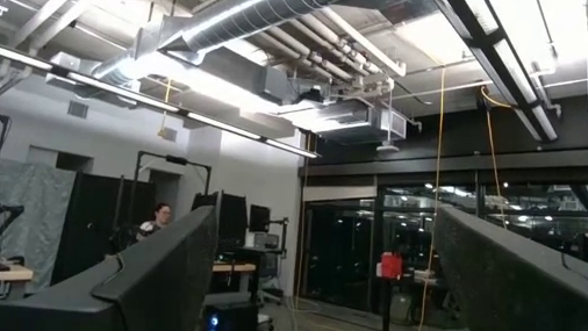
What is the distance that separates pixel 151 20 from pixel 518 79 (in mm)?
3190

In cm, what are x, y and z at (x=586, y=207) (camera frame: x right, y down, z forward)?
(304.9, 43.7, 386.4)

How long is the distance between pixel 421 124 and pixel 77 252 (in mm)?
4939

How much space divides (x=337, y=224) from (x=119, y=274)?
571.5 cm

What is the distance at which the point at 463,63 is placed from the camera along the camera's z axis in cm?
377.5

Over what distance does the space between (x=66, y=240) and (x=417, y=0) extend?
518.9cm

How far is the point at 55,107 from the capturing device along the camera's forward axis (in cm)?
513.4

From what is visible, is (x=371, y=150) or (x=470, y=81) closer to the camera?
(x=470, y=81)

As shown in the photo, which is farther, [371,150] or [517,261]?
[371,150]

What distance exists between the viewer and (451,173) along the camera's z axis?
482.9cm

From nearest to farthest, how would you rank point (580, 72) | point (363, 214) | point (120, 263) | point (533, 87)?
1. point (120, 263)
2. point (533, 87)
3. point (580, 72)
4. point (363, 214)

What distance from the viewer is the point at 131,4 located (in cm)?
342.2

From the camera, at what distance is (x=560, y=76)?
3698mm

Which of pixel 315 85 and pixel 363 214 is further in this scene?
pixel 363 214

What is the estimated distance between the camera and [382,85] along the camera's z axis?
14.058 ft

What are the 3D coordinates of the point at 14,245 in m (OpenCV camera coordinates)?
(-3.738, 1.073, 5.015)

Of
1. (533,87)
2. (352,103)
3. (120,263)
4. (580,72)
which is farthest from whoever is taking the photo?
(352,103)

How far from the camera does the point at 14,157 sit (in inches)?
193.10

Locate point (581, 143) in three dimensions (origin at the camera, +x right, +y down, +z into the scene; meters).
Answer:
(3.006, -0.230, 3.861)

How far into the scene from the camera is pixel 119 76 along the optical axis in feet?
13.29

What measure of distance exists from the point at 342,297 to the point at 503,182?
2625 millimetres

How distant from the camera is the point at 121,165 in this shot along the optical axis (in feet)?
17.32

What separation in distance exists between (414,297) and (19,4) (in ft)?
16.91
